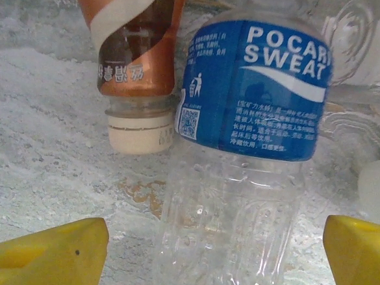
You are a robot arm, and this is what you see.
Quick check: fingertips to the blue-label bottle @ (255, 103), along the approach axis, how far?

Still 1.9 centimetres.

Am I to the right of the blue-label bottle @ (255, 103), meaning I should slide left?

no

